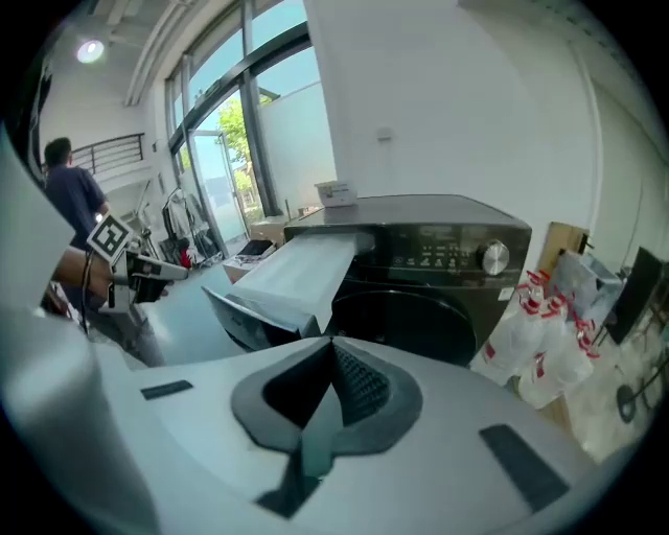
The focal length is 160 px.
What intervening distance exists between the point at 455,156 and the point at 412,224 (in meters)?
0.967

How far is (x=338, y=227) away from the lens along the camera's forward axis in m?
0.341

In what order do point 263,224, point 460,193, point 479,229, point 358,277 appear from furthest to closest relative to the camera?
point 263,224 → point 460,193 → point 358,277 → point 479,229

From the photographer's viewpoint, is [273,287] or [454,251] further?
[454,251]

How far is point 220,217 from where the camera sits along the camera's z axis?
2.389m

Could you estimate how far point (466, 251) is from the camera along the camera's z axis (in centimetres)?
24.9

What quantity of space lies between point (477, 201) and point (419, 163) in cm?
58.9

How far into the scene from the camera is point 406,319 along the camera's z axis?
32.9 centimetres

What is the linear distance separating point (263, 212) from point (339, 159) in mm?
1112

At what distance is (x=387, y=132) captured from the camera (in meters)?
0.812

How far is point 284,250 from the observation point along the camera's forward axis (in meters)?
0.322

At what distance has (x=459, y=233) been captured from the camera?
9.65 inches

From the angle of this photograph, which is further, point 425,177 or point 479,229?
point 425,177

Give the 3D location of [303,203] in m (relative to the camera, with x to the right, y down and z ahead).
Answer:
(-0.327, -0.620, 1.583)

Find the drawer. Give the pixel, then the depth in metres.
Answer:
[297,277], 0.222 metres

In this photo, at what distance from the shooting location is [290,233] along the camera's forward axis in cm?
40.5

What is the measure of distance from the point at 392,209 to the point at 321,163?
1236 millimetres

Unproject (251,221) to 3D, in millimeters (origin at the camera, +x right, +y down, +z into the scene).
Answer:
(-1574, -776, 2723)
